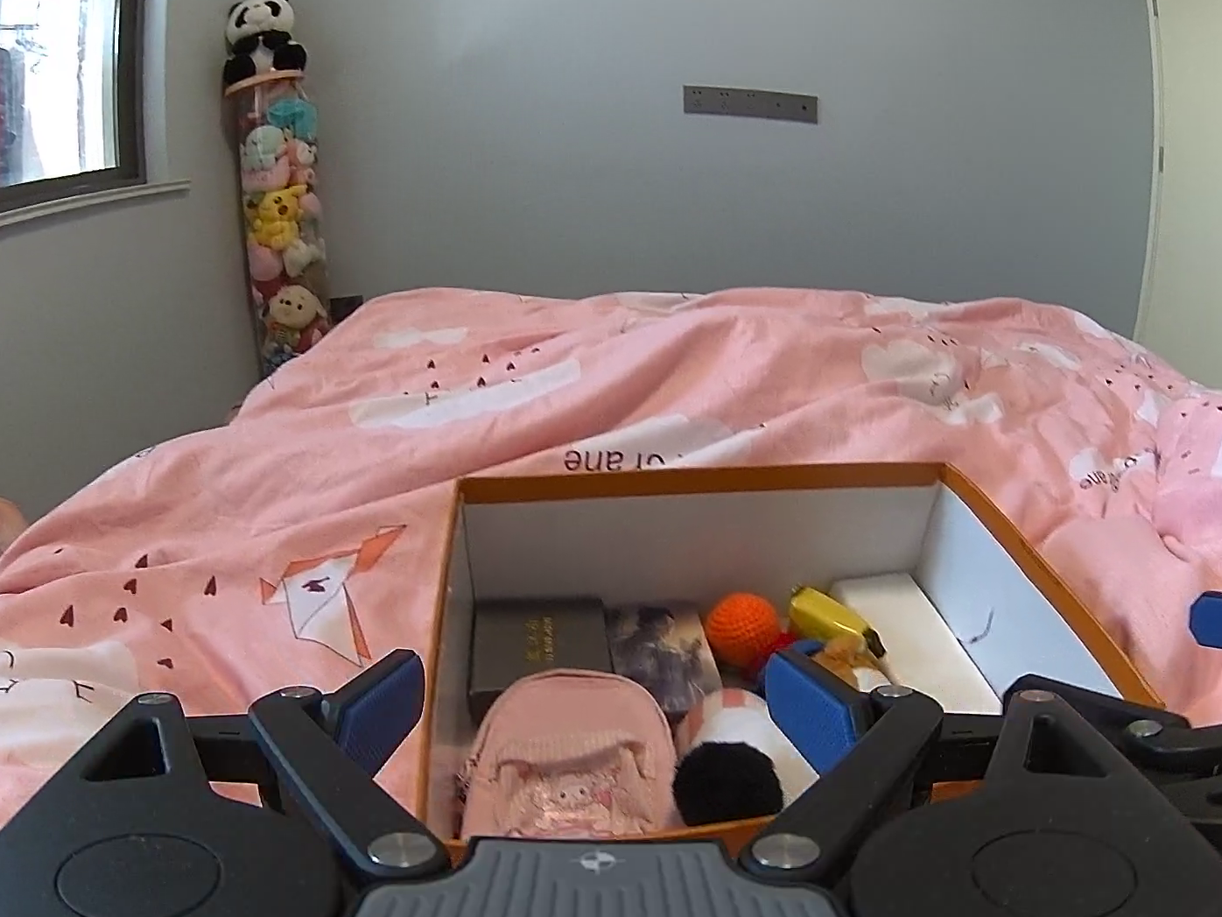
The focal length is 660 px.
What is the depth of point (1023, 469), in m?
0.574
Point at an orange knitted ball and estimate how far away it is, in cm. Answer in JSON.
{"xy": [740, 622], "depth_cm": 34.8}
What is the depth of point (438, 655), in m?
0.253
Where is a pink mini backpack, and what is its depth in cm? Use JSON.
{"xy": [564, 760], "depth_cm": 24.4}
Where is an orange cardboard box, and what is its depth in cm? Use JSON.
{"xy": [708, 476], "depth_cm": 35.2}
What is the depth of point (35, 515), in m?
1.014
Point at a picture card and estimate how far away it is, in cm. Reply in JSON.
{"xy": [662, 652], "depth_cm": 35.5}
